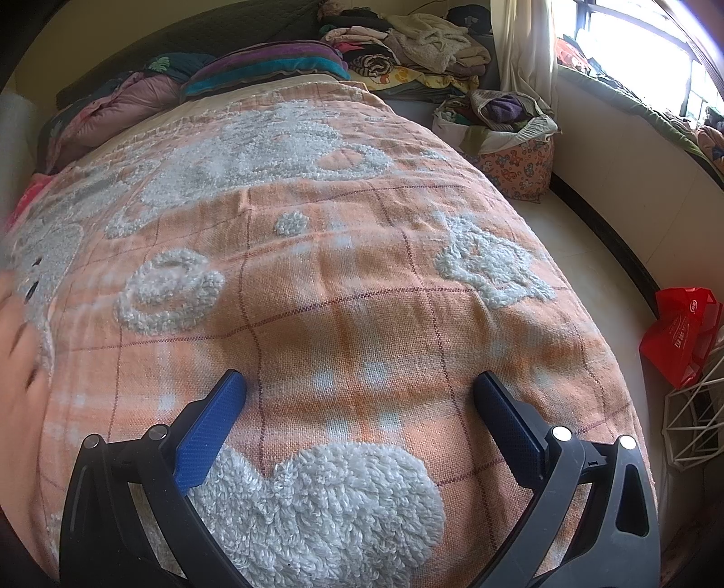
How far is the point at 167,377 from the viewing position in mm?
86

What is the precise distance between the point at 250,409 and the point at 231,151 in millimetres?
257

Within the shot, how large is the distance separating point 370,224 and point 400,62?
1.437m

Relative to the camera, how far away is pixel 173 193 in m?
0.185

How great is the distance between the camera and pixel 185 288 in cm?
11.4

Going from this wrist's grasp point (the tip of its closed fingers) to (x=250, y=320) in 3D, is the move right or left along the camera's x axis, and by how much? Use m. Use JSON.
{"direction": "left", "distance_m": 0.044}

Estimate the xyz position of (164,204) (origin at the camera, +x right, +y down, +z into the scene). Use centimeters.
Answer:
(-15.8, -7.4, 17.4)

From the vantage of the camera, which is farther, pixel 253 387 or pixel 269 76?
pixel 269 76

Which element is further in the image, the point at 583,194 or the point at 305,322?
the point at 583,194

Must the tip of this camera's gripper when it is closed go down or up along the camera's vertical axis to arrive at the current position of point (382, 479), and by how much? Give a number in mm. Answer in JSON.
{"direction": "down", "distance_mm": 18}

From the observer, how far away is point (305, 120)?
0.939 ft

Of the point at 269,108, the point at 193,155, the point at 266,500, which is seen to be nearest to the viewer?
the point at 266,500

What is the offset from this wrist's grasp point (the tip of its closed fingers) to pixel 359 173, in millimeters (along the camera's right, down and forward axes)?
(-2, -117, 42)

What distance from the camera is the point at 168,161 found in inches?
9.83

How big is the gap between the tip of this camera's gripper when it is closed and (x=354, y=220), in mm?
75

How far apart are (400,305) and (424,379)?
29 mm

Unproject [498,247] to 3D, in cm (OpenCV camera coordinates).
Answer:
(6.9, -2.4, 12.5)

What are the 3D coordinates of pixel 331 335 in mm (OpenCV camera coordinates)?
(-11, 14, 96)

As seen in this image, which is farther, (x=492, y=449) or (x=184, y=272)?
(x=184, y=272)

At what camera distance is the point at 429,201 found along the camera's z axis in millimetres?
148

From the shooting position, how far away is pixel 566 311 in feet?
0.336

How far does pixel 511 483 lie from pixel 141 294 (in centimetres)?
18.1

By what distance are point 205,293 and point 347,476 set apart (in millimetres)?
95

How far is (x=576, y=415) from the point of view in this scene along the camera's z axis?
0.243ft

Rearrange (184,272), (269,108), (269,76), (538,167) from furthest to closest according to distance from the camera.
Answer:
(538,167), (269,76), (269,108), (184,272)

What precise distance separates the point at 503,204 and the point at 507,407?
0.138m

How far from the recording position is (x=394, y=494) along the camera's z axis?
6.6 cm
